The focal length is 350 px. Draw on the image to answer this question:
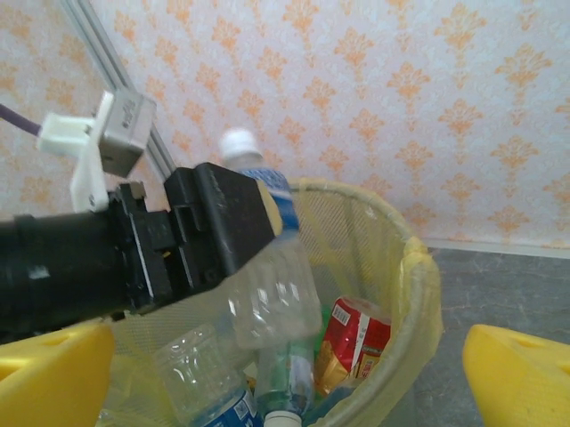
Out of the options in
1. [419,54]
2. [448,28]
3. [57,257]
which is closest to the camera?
[57,257]

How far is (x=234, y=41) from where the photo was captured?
1.927 feet

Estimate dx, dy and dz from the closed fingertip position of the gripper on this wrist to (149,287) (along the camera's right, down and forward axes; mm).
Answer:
(-62, -1, 59)

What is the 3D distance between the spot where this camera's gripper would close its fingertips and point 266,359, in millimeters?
264

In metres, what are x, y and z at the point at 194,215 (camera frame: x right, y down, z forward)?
(-0.047, 0.003, 0.173)

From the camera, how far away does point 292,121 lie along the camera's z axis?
638mm

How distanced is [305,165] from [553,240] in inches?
17.23

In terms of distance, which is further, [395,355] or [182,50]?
[182,50]

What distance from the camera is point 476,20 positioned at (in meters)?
0.43

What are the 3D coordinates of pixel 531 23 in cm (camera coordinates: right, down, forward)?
(28.9, -22.3, 41.2)

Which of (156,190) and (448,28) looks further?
(156,190)

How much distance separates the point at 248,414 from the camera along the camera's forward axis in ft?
0.99

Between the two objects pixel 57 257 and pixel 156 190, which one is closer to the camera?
pixel 57 257

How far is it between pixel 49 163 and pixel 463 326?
74.4 cm

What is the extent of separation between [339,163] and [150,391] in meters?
0.48

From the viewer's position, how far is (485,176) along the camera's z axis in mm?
547

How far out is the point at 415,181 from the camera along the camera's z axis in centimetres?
60.6

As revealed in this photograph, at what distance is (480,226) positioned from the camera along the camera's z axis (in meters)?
0.60

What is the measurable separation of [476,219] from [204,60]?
561 mm

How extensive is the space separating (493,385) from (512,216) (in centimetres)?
58.2

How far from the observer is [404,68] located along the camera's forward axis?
0.50 meters

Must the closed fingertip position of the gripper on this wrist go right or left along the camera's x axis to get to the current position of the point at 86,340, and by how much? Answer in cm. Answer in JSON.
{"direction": "left", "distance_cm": 4.8}

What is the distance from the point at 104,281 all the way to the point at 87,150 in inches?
2.96

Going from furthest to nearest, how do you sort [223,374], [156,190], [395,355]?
[156,190] > [223,374] > [395,355]

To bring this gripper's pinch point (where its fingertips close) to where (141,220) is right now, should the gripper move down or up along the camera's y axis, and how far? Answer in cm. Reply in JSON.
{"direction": "up", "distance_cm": 3.1}

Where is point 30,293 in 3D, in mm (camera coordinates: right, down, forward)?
(-107, 34, 143)

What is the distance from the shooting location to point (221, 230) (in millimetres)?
173
